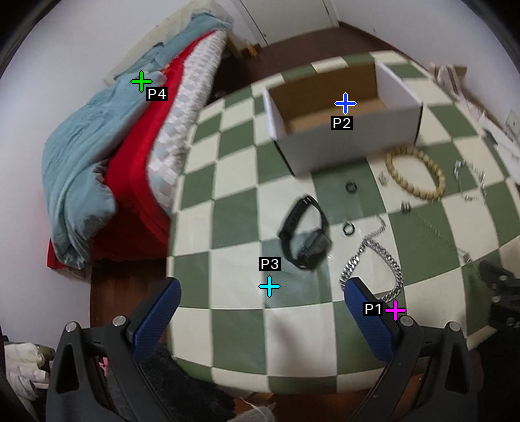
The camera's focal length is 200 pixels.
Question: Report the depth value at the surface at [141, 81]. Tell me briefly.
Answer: 57.1 cm, roughly.

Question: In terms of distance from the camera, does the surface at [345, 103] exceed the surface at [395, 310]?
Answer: yes

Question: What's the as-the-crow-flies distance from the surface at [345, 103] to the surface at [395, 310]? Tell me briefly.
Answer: It comes to 29.4 cm.

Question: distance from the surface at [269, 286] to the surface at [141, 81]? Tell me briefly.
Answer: About 90.8 cm apart.

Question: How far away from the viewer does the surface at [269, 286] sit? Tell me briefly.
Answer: 21.1 cm from the camera.

